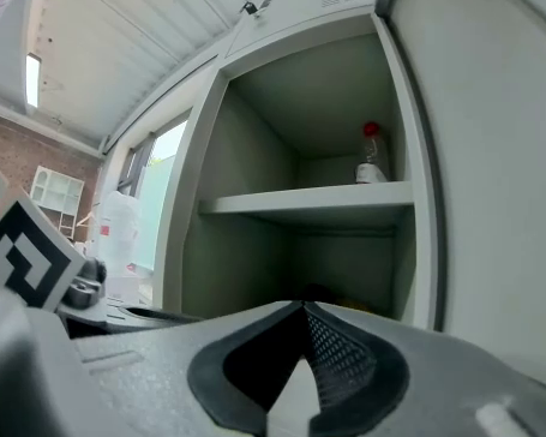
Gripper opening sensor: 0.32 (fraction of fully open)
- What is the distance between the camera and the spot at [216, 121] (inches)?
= 11.4
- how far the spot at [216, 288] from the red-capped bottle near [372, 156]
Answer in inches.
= 15.5
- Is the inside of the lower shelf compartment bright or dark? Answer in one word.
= Dark
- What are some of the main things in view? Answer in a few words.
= Open cabinet, red-capped bottle, window, gripper
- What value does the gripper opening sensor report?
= The gripper opening sensor reports 0.32 of fully open.
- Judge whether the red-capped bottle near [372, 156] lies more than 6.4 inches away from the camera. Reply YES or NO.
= YES
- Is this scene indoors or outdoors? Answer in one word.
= Indoors
